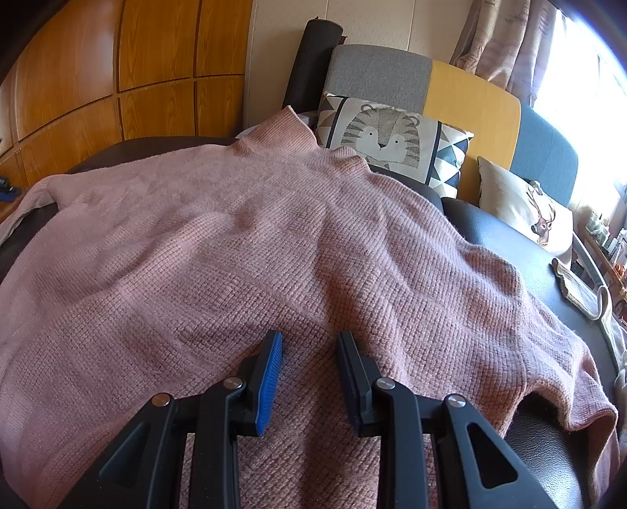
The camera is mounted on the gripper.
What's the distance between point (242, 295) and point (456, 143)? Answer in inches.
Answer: about 31.0 in
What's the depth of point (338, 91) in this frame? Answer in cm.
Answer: about 69.5 cm
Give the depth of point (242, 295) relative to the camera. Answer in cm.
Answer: about 14.5 cm
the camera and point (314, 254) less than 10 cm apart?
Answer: nope
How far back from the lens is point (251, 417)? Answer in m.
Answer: about 0.066 m
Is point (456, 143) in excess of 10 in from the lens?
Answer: yep
